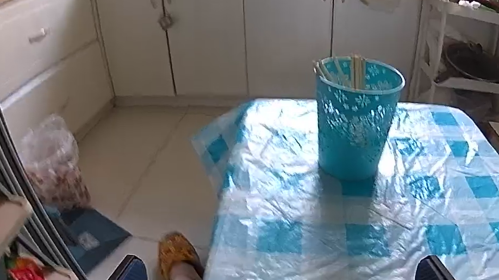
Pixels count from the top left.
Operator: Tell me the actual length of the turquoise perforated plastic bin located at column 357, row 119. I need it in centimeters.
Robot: ~20.1 cm
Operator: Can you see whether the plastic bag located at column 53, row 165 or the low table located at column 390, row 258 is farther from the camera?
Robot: the plastic bag
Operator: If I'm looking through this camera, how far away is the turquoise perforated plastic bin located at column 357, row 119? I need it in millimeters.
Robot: ~443 mm
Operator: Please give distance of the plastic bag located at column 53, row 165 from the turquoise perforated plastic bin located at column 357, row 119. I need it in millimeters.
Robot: ~936 mm
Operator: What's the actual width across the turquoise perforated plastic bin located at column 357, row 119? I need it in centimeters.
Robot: ~11.0 cm
